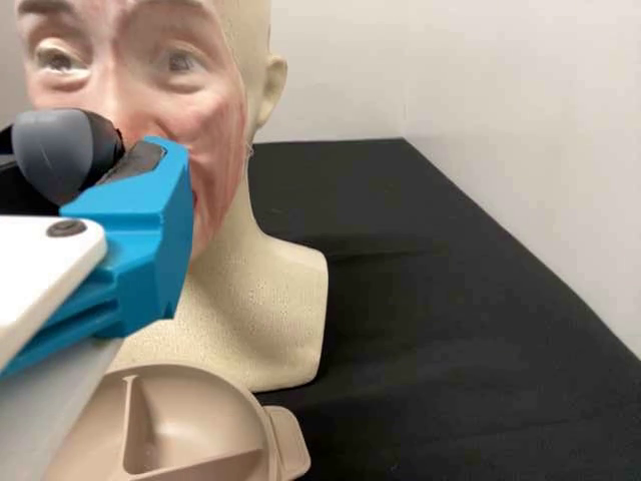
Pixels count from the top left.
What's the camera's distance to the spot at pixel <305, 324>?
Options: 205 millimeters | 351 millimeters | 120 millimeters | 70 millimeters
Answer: 351 millimeters
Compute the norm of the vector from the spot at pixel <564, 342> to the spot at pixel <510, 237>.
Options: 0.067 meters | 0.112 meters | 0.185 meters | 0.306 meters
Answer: 0.185 meters
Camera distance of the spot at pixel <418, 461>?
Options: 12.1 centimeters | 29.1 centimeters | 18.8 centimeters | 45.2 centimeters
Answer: 29.1 centimeters
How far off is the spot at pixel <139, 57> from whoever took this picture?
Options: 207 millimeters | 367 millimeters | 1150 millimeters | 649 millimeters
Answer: 207 millimeters
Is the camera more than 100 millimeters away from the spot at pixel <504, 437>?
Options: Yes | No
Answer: Yes
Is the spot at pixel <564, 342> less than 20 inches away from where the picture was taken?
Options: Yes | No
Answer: Yes
